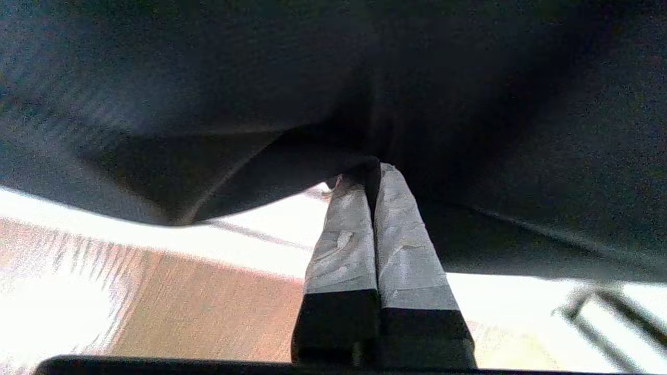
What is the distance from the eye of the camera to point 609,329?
41.4cm

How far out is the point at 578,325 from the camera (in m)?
0.432

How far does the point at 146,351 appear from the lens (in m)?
0.310

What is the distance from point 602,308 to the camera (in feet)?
1.416

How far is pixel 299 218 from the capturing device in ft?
0.717

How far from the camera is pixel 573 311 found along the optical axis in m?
0.448

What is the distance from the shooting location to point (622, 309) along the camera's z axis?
0.426m

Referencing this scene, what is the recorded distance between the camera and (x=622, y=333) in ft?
1.324

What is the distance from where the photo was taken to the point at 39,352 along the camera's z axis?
27.8 cm

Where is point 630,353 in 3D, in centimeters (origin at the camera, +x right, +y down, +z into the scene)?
(34.3, 18.7, 38.9)

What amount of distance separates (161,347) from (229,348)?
0.066 meters

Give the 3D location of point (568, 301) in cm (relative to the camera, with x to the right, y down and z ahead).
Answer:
(30.3, 14.1, 43.5)

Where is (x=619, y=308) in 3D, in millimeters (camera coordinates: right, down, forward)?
(364, 148, 429)
